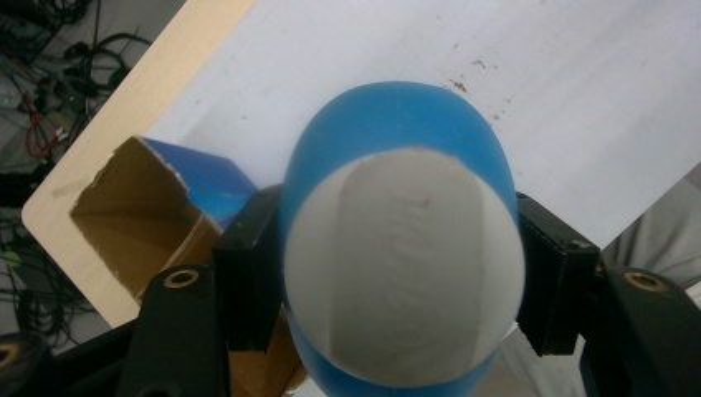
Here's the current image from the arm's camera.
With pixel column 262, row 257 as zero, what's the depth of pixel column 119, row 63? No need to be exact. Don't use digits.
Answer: one thousand one hundred sixty-eight millimetres
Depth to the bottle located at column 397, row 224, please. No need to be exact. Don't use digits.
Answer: sixty-seven millimetres
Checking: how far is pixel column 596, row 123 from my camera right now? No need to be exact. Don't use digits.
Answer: three hundred ninety-one millimetres
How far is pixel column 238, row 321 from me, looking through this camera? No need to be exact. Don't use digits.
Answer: seventy-eight millimetres
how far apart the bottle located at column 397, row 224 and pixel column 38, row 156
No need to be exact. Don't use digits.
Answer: one thousand six hundred seventy millimetres
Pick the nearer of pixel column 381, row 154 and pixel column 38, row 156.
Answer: pixel column 381, row 154
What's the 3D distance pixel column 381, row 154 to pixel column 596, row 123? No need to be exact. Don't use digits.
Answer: four hundred twenty-three millimetres
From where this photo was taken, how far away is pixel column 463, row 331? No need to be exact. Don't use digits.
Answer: sixty-nine millimetres
